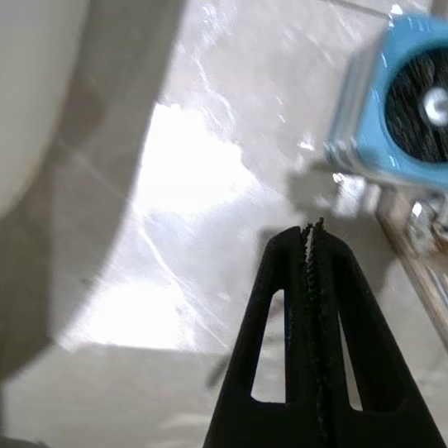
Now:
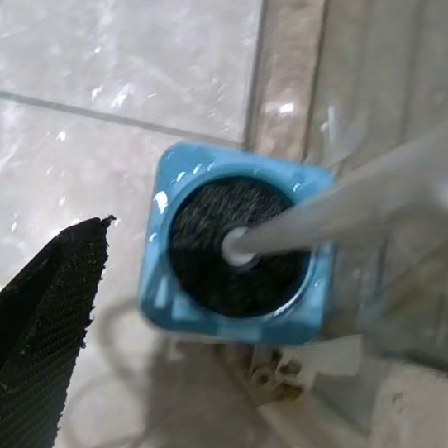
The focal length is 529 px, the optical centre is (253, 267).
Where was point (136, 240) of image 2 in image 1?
[322, 107]
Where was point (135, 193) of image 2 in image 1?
[324, 64]
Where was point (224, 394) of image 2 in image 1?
[376, 249]
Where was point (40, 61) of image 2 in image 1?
out of view
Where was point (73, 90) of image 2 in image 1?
out of view
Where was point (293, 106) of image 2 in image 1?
out of view
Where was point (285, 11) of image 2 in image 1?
out of view
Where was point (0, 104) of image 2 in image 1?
out of view
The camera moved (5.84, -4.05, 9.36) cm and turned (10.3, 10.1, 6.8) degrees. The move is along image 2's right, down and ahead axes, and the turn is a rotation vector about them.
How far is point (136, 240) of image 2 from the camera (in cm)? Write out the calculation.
In image 1: (322, 107)
Lens distortion: small
Without the rotation = (322, 107) rotated by (-10.3, -10.1, -6.8) degrees = (214, 206)
Parallax in x = 214 - 136 = 78 px
Pixels from centre = 214 - 253 = -39 px
Depth = (focal length * move right - pixels from centre * move ahead) / parallax = (529 * 5.84 - (-39) * 9.36) / 78 = (3089.36 - (-365.04)) / 78 = 3454.4 / 78 = 44.3 cm
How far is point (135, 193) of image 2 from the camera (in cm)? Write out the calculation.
In image 1: (324, 64)
Lens distortion: small
Without the rotation = (324, 64) rotated by (-10.3, -10.1, -6.8) degrees = (211, 167)
Parallax in x = 211 - 135 = 76 px
Pixels from centre = 211 - 253 = -42 px
Depth = (focal length * move right - pixels from centre * move ahead) / parallax = (529 * 5.84 - (-42) * 9.36) / 76 = (3089.36 - (-393.12)) / 76 = 3482.48 / 76 = 45.8 cm
